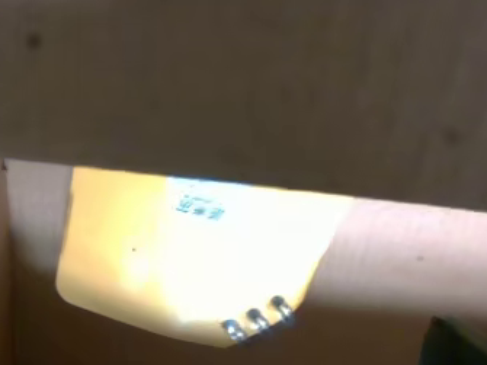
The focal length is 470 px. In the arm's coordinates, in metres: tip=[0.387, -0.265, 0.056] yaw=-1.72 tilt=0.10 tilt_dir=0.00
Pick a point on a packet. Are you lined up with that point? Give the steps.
Packet: at (192, 259)
Going straight down, the gripper lands at: (197, 231)
Error right in the picture ≈ -0.001 m
Error up in the picture ≈ -0.010 m
Picture right, in the arm's axes = (cos(yaw), sin(yaw)) = (cos(-1.72), sin(-1.72)) = (-0.149, -0.989)
Picture up, in the arm's axes = (-sin(yaw), cos(yaw)) = (0.989, -0.149)
Move = error right × picture right + error up × picture up = -0.001 × (-0.149, -0.989) + (-0.010) × (0.989, -0.149) = (-0.010, 0.002) m
New position = tip + move = (0.387, -0.265) + (-0.010, 0.002) = (0.377, -0.263) m
Distance to move = √((-0.010)² + 0.002²) = 0.010 m
Lined up (within 0.02 m)? 0.010 < 0.02, so yes
